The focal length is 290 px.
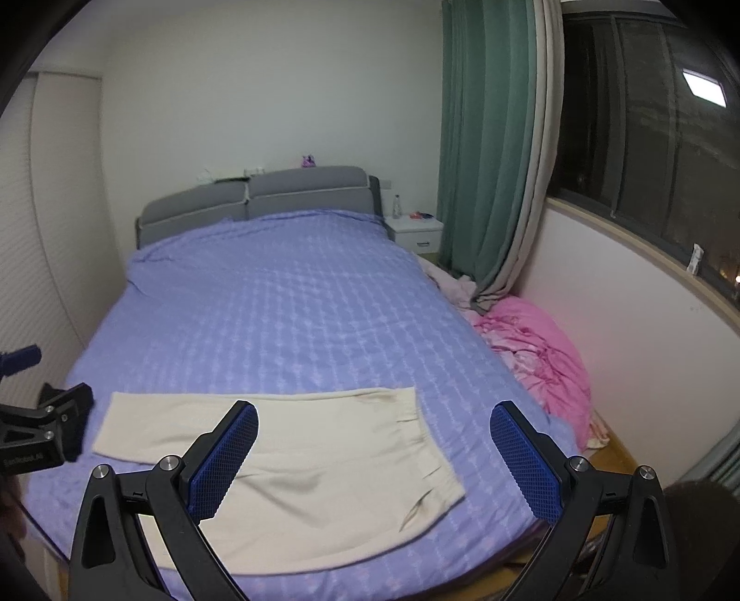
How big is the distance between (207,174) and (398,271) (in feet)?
5.635

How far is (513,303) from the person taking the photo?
1.588 metres

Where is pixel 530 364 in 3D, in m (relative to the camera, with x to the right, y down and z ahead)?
(0.780, 0.245, 1.227)

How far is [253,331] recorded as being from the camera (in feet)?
3.064

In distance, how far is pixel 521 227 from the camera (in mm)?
1386

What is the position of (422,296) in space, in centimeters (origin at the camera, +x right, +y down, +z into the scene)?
(21.7, -7.6, 117.2)

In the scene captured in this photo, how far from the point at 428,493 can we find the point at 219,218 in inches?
75.80

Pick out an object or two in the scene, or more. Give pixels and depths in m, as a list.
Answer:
- bed [277, 313]: 1.024 m

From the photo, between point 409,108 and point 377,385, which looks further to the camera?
point 409,108

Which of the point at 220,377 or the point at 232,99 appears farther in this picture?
the point at 232,99

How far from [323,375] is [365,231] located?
1206 millimetres

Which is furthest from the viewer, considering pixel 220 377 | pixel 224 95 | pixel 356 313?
pixel 224 95

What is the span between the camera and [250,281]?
48.25 inches

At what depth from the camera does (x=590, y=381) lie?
1.187m

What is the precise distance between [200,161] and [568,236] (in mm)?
2560

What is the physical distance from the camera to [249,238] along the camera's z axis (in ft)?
5.023

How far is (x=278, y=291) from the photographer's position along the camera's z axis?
1.164 meters

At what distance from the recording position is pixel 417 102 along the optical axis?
1.910m
